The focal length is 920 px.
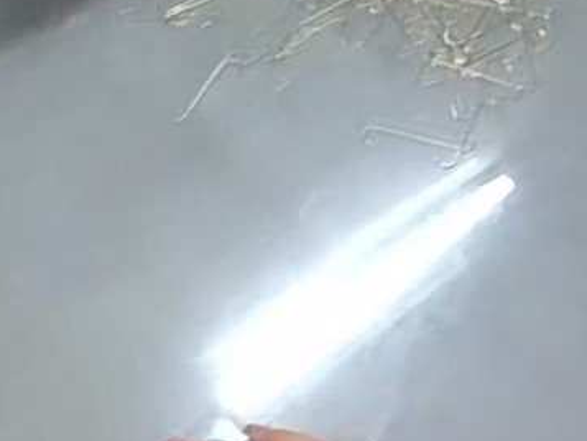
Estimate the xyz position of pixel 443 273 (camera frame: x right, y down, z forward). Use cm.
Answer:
(7.2, 2.6, 44.1)

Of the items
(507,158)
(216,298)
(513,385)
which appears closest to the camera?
(513,385)

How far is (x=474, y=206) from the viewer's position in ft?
1.549

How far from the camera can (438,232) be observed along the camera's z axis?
46.2 centimetres

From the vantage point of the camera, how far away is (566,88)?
1.771 ft

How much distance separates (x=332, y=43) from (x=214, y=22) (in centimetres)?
7.9

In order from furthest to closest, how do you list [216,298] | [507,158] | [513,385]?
[507,158] > [216,298] > [513,385]

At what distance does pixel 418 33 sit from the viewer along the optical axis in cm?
58.3

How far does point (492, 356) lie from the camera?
0.413 meters

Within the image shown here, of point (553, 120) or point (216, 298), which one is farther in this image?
point (553, 120)

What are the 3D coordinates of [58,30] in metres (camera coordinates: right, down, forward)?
(-0.150, -0.122, 0.582)

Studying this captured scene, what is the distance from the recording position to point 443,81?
55.3 cm

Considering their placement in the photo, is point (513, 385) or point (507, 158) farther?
point (507, 158)

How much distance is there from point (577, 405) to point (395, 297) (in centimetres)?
9.5

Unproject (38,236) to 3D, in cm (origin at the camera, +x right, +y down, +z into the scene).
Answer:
(-12.6, 0.8, 45.2)

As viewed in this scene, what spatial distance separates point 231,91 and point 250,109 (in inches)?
0.72

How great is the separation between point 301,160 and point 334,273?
0.082 m

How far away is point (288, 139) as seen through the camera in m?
0.519

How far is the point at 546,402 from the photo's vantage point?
396 millimetres

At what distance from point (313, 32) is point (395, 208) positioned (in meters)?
0.159

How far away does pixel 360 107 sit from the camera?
53.6 cm

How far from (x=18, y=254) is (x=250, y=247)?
11.4 cm
